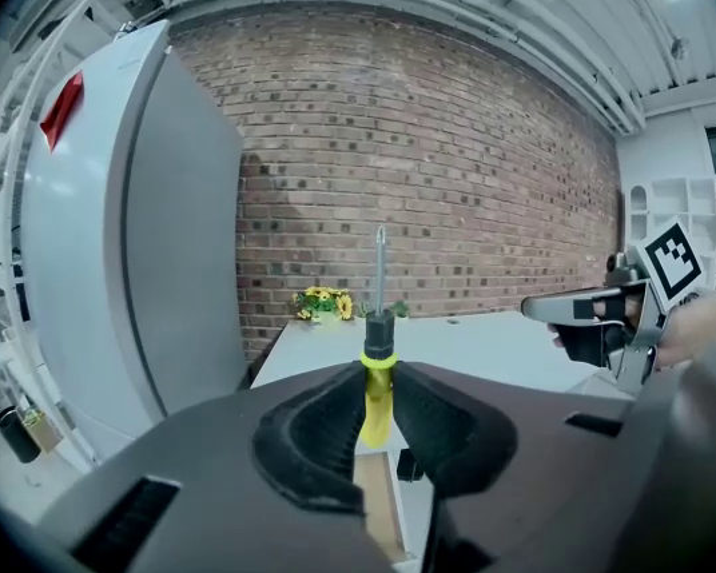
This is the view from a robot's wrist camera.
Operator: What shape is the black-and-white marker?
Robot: The black-and-white marker is square.
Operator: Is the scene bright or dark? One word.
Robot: Bright
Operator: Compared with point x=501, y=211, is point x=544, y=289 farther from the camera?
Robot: Yes.
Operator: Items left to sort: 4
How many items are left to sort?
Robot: There are 4 items left to sort.
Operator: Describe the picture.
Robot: A gripper holds a yellow and black screwdriver upright in front of a white table, with yellow flowers, a brick wall, a tall pale cabinet-like object and another handheld device in view.
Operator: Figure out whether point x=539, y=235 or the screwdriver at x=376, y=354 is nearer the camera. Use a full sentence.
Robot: The nearer to the camera, of the screwdriver at x=376, y=354 and point x=539, y=235, is the screwdriver at x=376, y=354.
